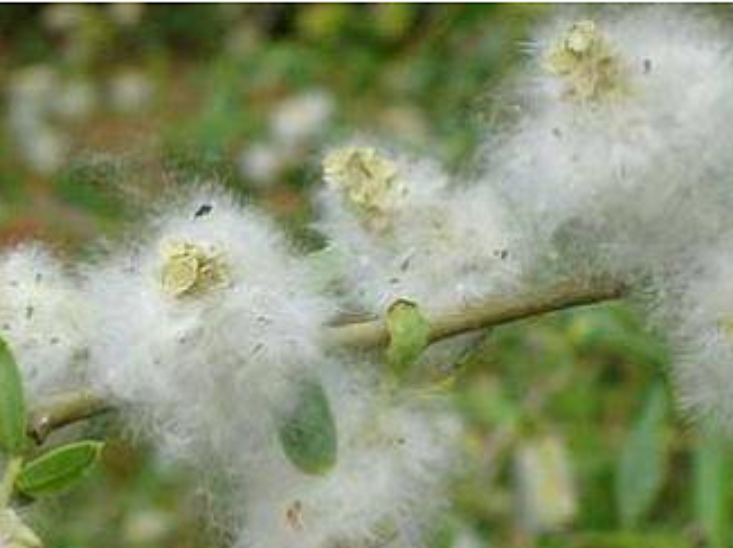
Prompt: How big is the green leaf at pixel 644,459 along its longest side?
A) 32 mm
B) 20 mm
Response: B) 20 mm

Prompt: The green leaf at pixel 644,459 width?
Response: 7 mm.

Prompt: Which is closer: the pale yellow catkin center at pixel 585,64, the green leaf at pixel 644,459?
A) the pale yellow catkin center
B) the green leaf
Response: A) the pale yellow catkin center

